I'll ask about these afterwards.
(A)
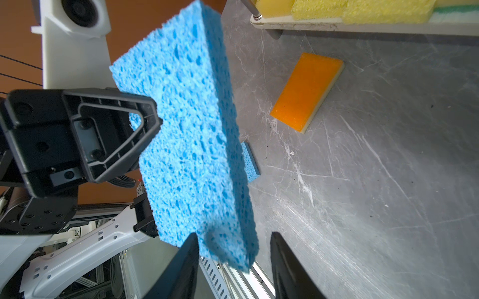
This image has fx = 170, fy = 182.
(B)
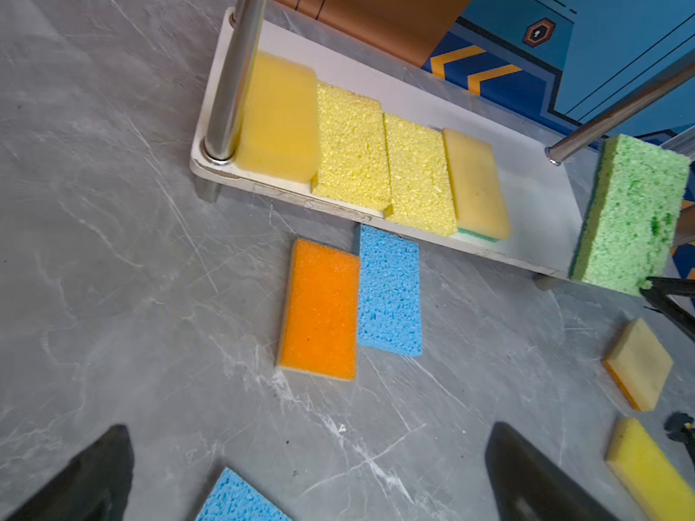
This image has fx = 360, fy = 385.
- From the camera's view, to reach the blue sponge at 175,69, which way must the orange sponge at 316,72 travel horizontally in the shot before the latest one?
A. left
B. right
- A
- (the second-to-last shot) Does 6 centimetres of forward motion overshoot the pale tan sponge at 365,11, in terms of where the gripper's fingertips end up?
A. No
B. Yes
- A
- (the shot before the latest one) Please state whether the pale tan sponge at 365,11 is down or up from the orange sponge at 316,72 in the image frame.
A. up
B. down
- A
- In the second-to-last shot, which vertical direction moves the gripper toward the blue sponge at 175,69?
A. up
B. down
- A
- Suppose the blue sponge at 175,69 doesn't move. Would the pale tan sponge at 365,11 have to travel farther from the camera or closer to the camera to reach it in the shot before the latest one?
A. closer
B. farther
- A
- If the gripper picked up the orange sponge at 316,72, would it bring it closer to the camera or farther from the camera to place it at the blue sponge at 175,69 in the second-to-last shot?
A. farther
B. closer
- B
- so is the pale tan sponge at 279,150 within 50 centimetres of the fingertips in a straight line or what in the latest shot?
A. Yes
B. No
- A
